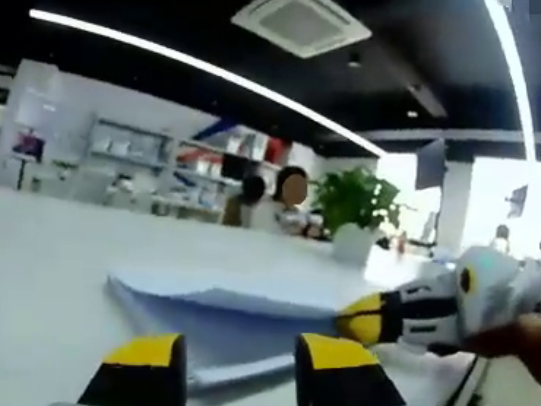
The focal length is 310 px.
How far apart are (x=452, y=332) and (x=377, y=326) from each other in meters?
0.074

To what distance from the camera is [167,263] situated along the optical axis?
1.542 ft

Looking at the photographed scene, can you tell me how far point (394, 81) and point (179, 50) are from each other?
2775 millimetres

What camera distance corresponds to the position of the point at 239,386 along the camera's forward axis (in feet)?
0.604

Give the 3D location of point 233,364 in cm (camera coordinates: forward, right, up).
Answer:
(19.0, -2.3, -11.1)

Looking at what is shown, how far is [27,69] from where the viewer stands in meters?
3.567

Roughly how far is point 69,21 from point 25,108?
51.23 inches

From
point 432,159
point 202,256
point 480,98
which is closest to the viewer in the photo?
point 202,256

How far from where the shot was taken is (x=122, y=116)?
477.5cm

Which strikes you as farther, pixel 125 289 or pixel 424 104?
pixel 424 104

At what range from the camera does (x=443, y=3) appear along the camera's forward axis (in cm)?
188.3

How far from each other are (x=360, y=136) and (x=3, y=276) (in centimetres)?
620.2

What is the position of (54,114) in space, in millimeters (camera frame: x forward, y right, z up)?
(2489, -2159, 920)

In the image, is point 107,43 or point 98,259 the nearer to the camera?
point 98,259

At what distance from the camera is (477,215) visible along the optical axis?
15.511ft

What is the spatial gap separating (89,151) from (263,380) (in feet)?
17.107

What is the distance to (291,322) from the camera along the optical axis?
0.973 ft

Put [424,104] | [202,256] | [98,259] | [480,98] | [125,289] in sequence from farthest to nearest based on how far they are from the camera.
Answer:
[424,104] → [480,98] → [202,256] → [98,259] → [125,289]

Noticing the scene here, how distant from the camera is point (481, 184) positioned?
476.7cm

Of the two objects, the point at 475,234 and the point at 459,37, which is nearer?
the point at 459,37

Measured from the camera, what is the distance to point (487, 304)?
0.644 feet

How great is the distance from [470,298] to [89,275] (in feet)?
1.300

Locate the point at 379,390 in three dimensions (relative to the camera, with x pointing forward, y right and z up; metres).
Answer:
(0.067, 0.030, -0.048)
